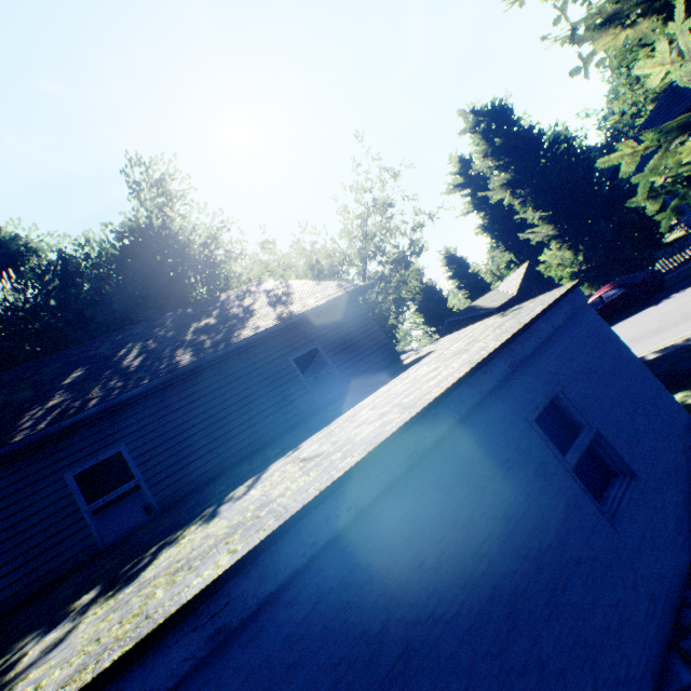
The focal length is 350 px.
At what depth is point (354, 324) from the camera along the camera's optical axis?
10.4m

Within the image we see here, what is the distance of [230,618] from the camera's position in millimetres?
2428

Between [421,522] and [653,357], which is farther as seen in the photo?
[653,357]

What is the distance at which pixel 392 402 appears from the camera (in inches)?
187

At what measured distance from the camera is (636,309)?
1738 cm

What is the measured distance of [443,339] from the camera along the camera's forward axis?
848 centimetres

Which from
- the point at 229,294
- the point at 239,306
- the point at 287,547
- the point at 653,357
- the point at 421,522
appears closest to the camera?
the point at 287,547

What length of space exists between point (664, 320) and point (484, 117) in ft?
57.7

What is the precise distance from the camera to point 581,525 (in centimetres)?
391

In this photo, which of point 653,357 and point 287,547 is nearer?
point 287,547

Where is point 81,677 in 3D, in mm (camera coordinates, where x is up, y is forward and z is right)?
(-2010, 2092, -1598)

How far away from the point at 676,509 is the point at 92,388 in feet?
35.1

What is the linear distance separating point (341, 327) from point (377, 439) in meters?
6.89

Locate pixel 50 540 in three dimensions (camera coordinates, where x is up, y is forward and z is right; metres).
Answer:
(-3.36, 5.96, -5.09)

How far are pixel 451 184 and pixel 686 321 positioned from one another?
44132 millimetres

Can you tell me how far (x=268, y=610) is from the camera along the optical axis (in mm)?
2568

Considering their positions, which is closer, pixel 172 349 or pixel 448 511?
pixel 448 511

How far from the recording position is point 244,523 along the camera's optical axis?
323 centimetres

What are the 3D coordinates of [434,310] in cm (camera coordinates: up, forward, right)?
(500, 4919, 1268)

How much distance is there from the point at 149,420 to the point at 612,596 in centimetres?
795

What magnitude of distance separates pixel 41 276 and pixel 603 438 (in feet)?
90.6

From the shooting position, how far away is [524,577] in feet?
11.1

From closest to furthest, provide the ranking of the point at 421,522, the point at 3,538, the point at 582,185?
the point at 421,522, the point at 3,538, the point at 582,185
